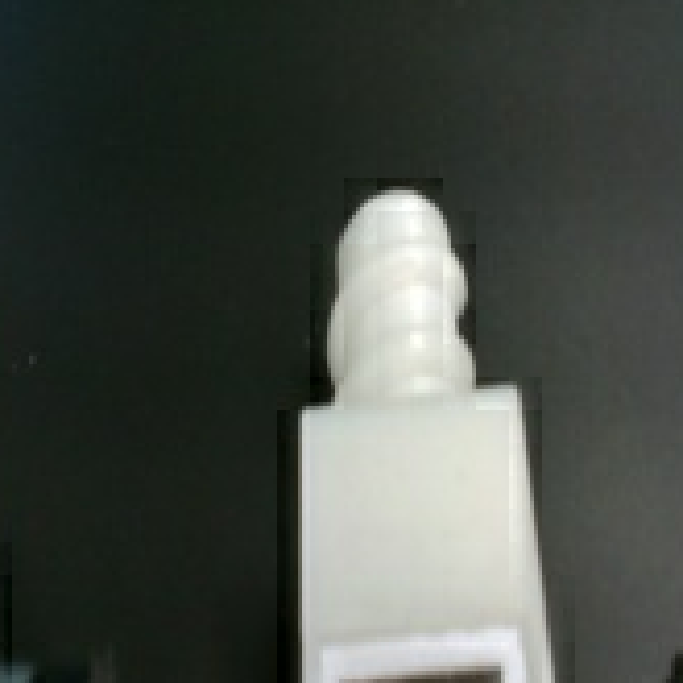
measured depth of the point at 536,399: 0.125 metres.
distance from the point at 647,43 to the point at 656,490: 0.065 metres.
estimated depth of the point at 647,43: 0.152 metres.
